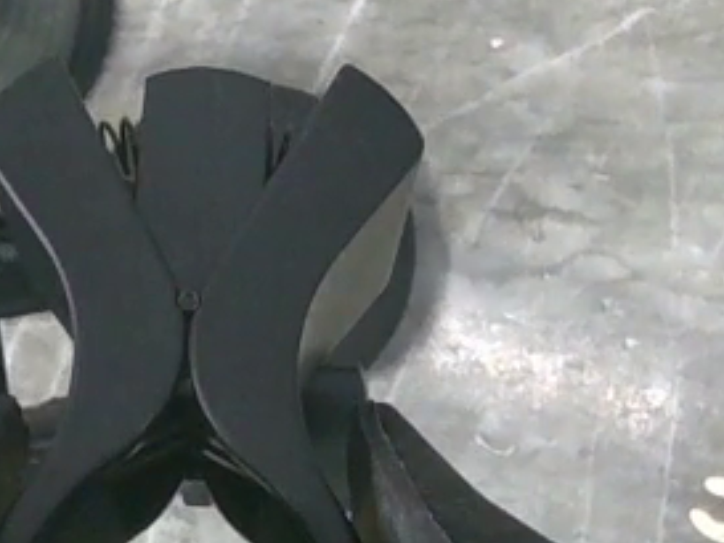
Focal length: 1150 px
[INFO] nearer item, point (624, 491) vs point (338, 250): point (338, 250)
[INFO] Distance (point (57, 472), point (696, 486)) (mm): 270
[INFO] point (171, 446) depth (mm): 122
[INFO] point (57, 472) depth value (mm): 117
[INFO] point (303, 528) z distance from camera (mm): 118
